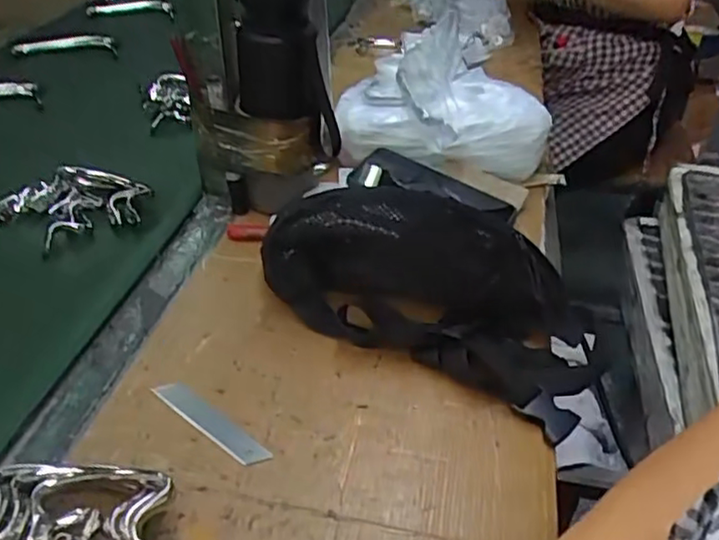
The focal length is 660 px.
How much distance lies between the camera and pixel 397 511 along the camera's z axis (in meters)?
0.41

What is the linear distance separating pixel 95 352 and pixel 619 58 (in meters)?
0.98

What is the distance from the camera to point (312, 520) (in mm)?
400

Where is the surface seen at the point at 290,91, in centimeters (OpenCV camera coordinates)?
(-6.5, -16.8, 62.2)

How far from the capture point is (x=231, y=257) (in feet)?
2.03

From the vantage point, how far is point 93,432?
44.9 centimetres

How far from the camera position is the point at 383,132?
70.9cm

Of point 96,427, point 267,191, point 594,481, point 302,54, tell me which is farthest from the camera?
point 594,481

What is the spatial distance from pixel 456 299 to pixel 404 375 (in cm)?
8.0

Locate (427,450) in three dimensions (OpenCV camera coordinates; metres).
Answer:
(0.046, 0.122, 0.447)

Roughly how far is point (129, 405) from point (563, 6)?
1.05m

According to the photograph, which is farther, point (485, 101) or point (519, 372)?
point (485, 101)

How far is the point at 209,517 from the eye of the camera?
40.1 cm

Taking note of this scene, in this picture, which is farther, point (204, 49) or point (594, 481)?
point (594, 481)

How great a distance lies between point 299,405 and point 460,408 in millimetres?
116

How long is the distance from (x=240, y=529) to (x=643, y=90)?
1.00m

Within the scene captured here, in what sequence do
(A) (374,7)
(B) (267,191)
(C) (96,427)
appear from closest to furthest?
1. (C) (96,427)
2. (B) (267,191)
3. (A) (374,7)

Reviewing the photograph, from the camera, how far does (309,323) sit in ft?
1.77

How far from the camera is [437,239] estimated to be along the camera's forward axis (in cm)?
53.7

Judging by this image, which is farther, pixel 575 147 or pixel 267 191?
pixel 575 147

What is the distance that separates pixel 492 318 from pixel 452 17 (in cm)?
38.0

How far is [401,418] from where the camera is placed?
1.536 feet

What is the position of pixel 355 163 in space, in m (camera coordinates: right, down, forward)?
(-0.005, -0.120, 0.741)
